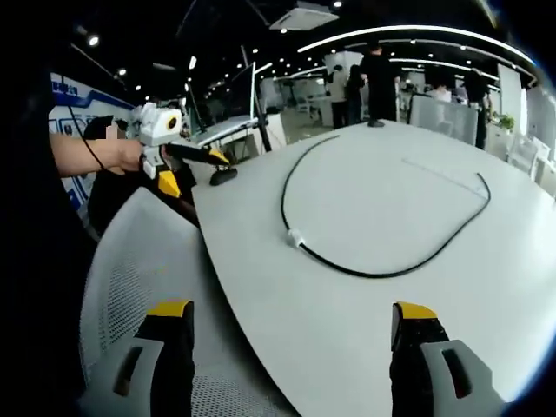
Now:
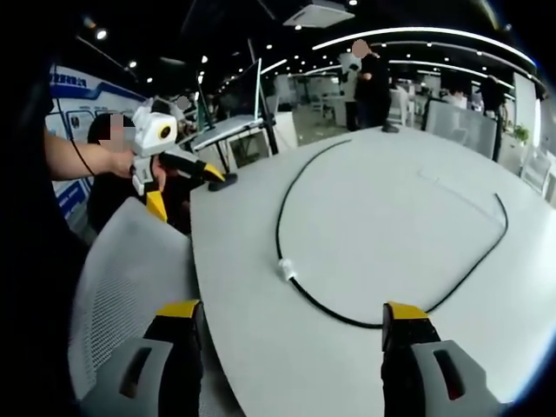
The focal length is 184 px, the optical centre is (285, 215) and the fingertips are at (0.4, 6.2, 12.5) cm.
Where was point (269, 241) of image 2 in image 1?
[276, 217]
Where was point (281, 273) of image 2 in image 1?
[290, 241]
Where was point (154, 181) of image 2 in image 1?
[164, 164]
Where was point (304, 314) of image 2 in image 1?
[315, 272]
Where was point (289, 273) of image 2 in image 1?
[298, 240]
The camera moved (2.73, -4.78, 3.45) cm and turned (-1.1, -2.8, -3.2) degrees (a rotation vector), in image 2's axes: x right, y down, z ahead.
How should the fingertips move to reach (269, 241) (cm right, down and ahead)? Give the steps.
Same point in image 1: (276, 217)
Lens distortion: small
Corrected for the turn = (276, 217) rotated by (1.1, 2.8, 3.2) degrees = (285, 213)
Shift in y = 213 − 241 = -28 px
Pixels from centre = 213 − 215 = -2 px
Depth = (focal length × move down − pixels from centre × move ahead) ÷ shift = (184 × (-4.78) − (-2) × 3.45) ÷ (-28) = (-879.52 − (-6.9)) ÷ (-28) = -872.62 ÷ (-28) = 31.2 cm
Right of the camera = (x − centre x) × depth ÷ focal length = (269 − 285) × 31.2 ÷ 184 = -2.7 cm
Down from the camera = (y − centre y) × depth ÷ focal length = (241 − 215) × 31.2 ÷ 184 = 4.4 cm
From the fingertips = (right, down, depth) − fingertips = (-2.7, 4.4, 31.2) − (0.4, 6.2, 12.5) = (-3.1, -1.8, 18.7) cm
Between the fingers? no
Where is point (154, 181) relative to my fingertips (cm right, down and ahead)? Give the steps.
Same point in image 1: (164, 164)
Lens distortion: too large to triangulate
Estimated depth ≈ 21.8 cm
Right of the camera ≈ -19.5 cm
Down from the camera ≈ -5.2 cm
From the fingertips = (right, down, depth) − fingertips = (-19.5, -5.2, 21.8) − (0.4, 6.2, 12.5) = (-19.9, -11.4, 9.3) cm
Between the fingers? no
